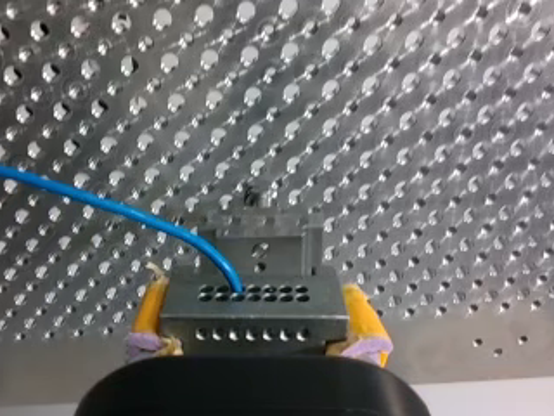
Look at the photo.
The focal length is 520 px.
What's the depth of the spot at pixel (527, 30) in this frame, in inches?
approximately 10.3 in
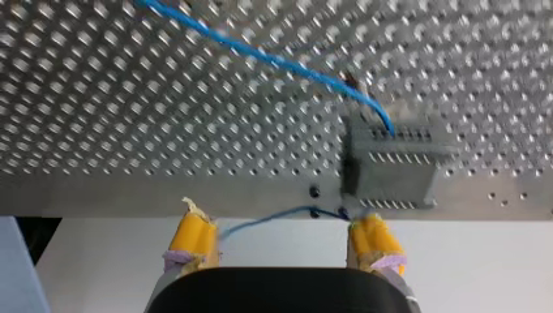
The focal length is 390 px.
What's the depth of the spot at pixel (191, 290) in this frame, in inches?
approximately 3.1 in
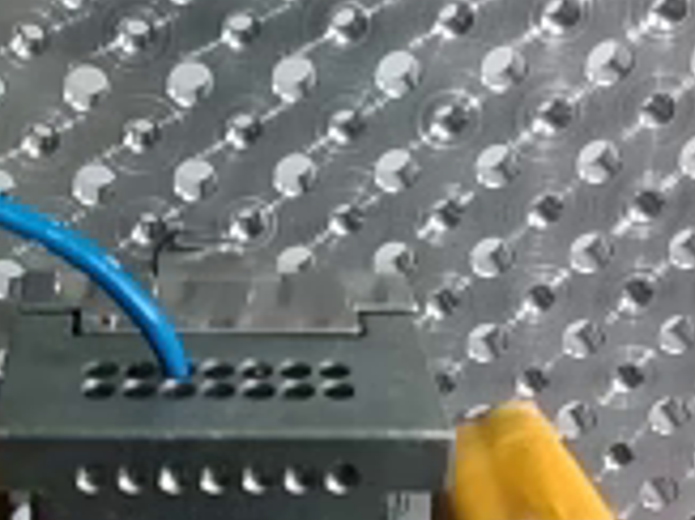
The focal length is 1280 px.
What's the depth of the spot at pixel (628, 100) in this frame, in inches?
approximately 10.1 in
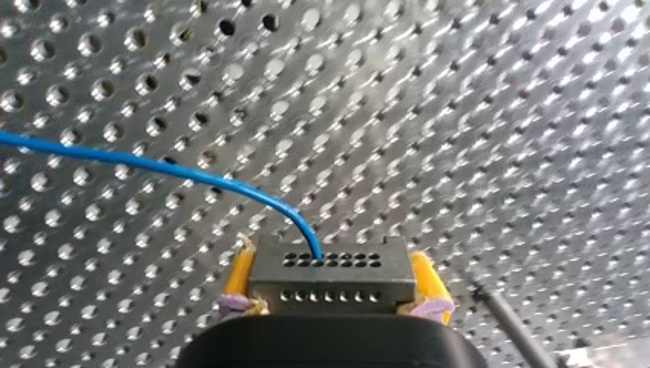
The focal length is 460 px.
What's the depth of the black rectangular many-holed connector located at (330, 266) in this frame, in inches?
approximately 4.8 in
